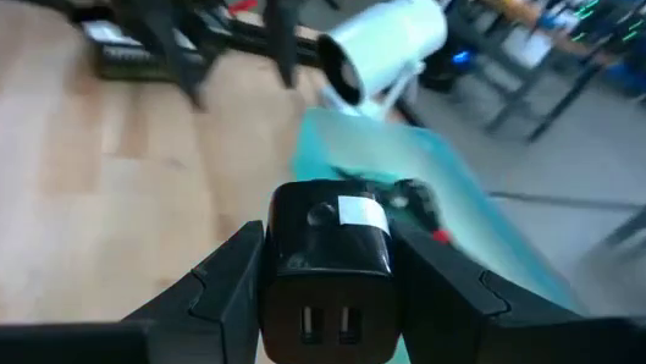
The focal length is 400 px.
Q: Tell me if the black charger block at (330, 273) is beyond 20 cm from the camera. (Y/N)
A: N
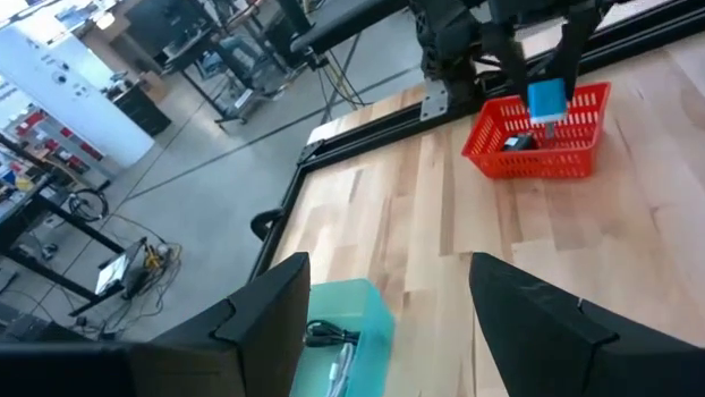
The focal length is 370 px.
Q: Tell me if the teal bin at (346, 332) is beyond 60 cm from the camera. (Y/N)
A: N
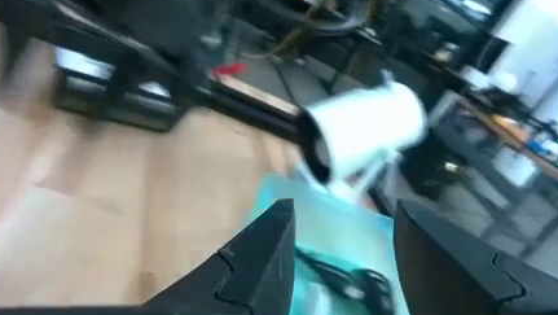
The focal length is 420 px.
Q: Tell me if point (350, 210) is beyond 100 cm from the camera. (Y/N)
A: N
